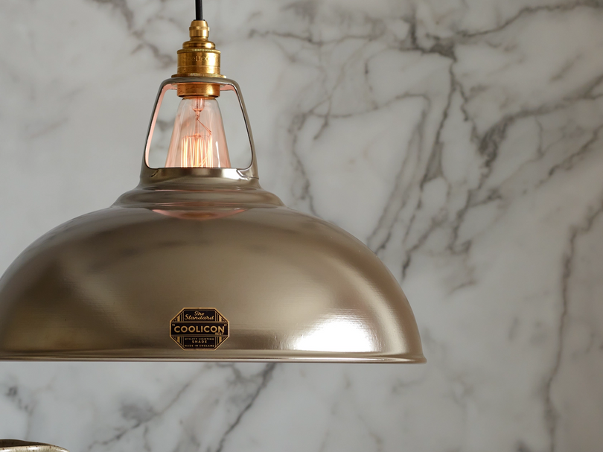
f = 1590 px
Input: For the brass lamp holder at pixel (198, 62), is its width over 0.066 feet? (Y/N)
Output: Y
Input: Measure the brass lamp holder at pixel (198, 62) for me, longest side.
Output: In real life, the brass lamp holder at pixel (198, 62) is about 0.2 feet long.
Input: The domed lamp shade at pixel (198, 263) — depth?
Output: The camera's distance to the domed lamp shade at pixel (198, 263) comes out to 3.9 feet.
